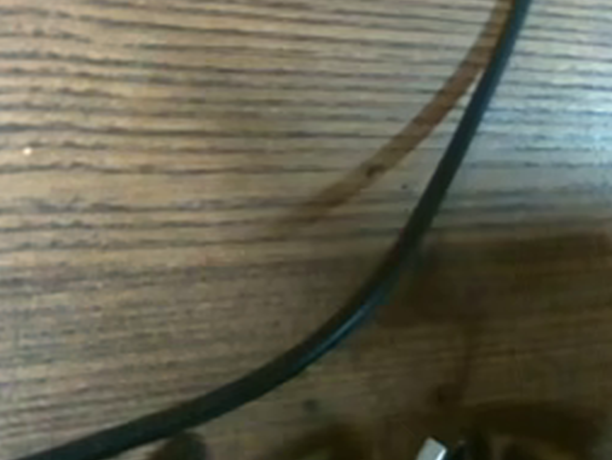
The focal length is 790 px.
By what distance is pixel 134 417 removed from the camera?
13.3 cm

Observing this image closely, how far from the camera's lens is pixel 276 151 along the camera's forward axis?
0.135 meters

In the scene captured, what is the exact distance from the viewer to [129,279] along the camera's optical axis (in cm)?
13.0

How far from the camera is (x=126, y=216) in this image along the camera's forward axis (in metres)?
0.128

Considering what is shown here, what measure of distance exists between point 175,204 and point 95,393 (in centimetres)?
3.3

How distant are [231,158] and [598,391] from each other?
9.5 centimetres

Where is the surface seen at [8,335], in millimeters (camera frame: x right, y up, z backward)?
(-46, -16, -125)

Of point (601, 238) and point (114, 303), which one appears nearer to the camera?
point (114, 303)

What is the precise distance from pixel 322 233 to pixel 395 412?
3.8cm

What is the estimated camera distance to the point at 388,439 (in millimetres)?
150

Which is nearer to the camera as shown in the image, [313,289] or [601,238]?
[313,289]

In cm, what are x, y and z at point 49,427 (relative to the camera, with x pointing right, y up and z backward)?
(-4.0, -3.1, -12.8)

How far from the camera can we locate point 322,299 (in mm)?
142

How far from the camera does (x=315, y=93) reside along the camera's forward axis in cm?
13.6

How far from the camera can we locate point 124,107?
12.6cm

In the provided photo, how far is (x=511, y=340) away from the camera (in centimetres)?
15.7

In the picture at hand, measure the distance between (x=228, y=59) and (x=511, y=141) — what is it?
0.190ft

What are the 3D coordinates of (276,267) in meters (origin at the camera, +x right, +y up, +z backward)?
(-0.005, -0.006, -0.138)

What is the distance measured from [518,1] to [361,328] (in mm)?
69

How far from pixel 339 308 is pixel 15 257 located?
5.5cm
